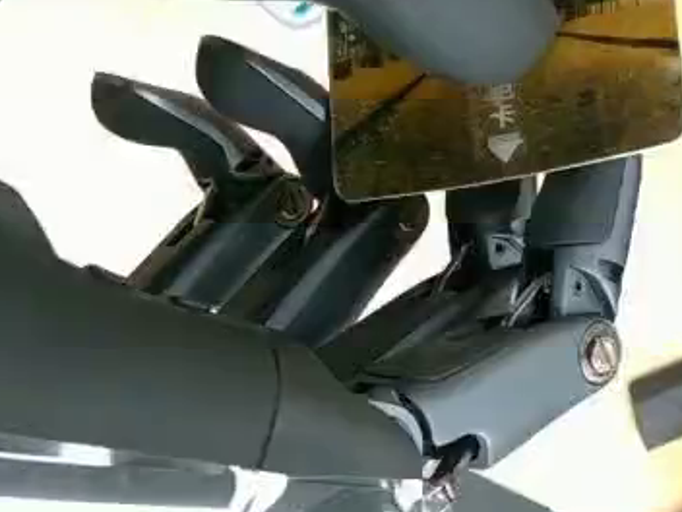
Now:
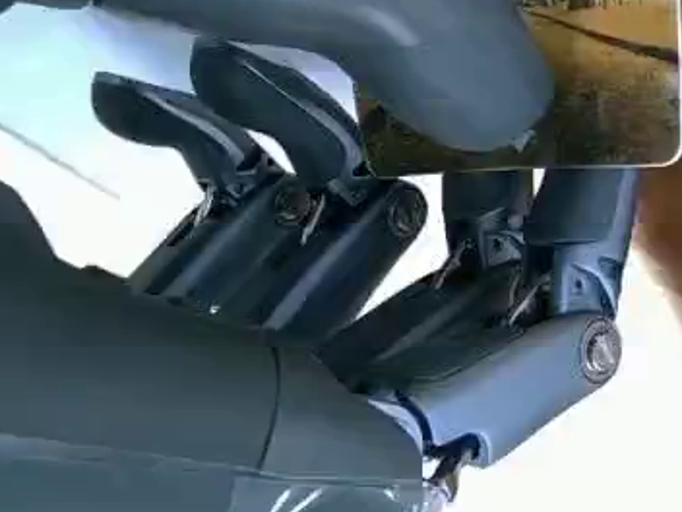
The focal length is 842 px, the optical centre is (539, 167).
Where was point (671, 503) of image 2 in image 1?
[675, 209]
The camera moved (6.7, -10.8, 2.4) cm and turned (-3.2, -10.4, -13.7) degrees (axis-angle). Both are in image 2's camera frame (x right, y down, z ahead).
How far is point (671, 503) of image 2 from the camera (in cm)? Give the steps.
Same point in image 1: (675, 209)
Lens distortion: small
Without the rotation = (675, 209) rotated by (3.2, 10.4, 13.7) degrees = (827, 214)
Parallax in y = 214 − 503 = -289 px
Pixels from centre = 214 − 167 = 47 px
Depth = (focal length × move down − pixels from centre × move ahead) / parallax = (842 × (-10.8) − 47 × 2.4) / (-289) = (-9093.6 − 112.8) / (-289) = -9206.4 / (-289) = 31.9 cm
